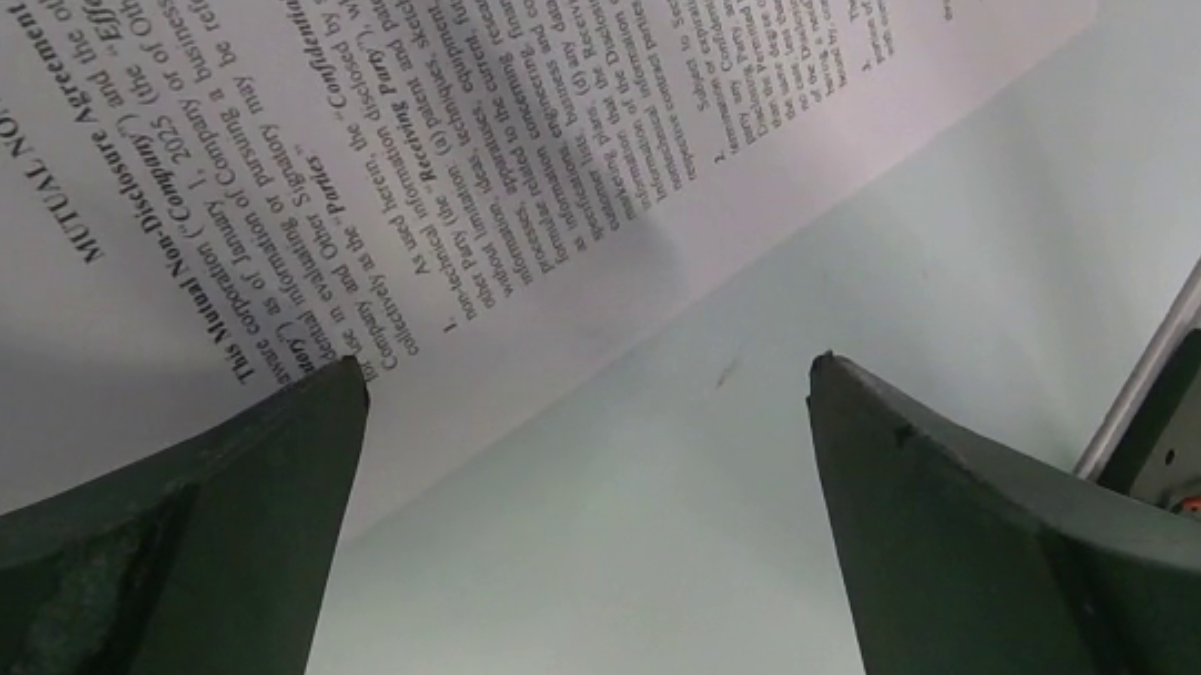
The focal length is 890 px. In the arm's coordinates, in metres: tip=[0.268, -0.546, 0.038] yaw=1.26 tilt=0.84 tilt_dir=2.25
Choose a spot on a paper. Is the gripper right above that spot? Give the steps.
Paper: pixel (425, 54)
Where the gripper would land: (506, 345)
Offset right in the image ≈ -0.015 m
Offset up in the image ≈ 0.053 m
Image right, in the arm's axes = (cos(yaw), sin(yaw)) = (cos(1.26), sin(1.26)) = (0.306, 0.952)
Image up, in the arm's axes = (-sin(yaw), cos(yaw)) = (-0.952, 0.306)
Move = offset right · image right + offset up · image up = -0.015 · (0.306, 0.952) + 0.053 · (-0.952, 0.306) = (-0.055, 0.002) m
Goal = tip + move = (0.268, -0.546) + (-0.055, 0.002) = (0.213, -0.544) m
Distance to move = √((-0.055)² + 0.002²) = 0.055 m
Lined up (within 0.02 m)? 0.055 ≥ 0.02, so no
